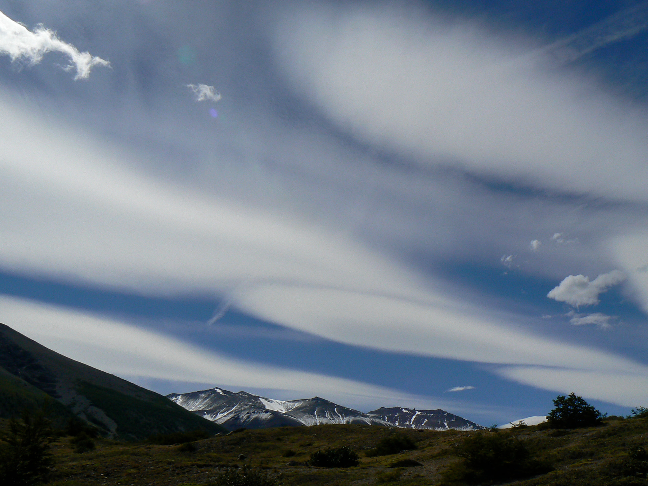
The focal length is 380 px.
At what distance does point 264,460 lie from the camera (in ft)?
111

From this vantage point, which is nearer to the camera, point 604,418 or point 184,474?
point 184,474

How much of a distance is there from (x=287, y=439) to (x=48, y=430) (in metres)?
31.4

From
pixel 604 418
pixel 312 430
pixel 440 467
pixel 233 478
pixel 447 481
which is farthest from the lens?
pixel 312 430

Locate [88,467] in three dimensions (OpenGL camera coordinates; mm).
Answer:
(-16661, -16035, -26907)

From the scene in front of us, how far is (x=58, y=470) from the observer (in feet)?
83.2

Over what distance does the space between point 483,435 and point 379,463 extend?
9251mm

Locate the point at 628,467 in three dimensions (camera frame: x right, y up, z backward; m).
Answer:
(13.96, -10.39, -17.85)

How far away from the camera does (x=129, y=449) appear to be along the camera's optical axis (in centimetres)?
3640

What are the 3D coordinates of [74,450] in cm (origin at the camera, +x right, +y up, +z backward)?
(-2434, -2042, -3700)

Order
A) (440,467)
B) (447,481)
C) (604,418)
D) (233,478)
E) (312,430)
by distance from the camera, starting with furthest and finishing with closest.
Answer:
(312,430)
(604,418)
(440,467)
(447,481)
(233,478)

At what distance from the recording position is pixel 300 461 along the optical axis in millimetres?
32197

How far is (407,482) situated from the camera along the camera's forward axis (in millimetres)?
21965

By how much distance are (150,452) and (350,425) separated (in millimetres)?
30085

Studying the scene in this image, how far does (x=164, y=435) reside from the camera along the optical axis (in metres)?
51.4

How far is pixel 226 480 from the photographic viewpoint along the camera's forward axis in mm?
16531

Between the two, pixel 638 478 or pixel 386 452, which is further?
pixel 386 452

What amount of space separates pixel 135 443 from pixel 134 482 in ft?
119

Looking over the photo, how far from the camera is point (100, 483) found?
76.1ft

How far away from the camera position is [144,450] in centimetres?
3664

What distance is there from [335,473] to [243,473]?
11503 millimetres

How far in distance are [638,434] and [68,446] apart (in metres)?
50.9

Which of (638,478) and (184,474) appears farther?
(184,474)
